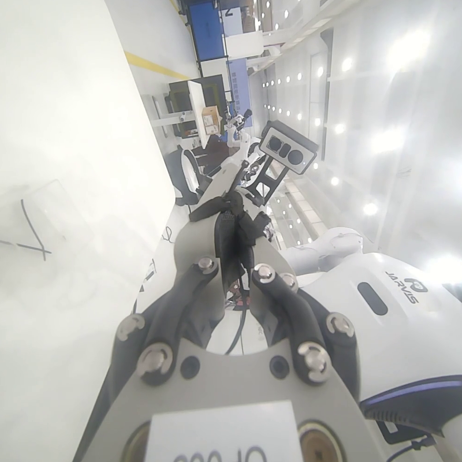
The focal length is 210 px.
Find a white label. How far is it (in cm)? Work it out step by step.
Position in the image: (221, 434)
Edge pixels: (148, 433), (297, 433)
Span in the image = 297 − 148 = 149 px
Real span ≈ 3.4 cm
Distance = focal length × real span ÷ span in the image = 210 × 3.4 ÷ 149 = 4.8 cm
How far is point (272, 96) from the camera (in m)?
6.463
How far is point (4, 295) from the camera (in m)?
0.222
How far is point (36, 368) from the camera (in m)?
0.242
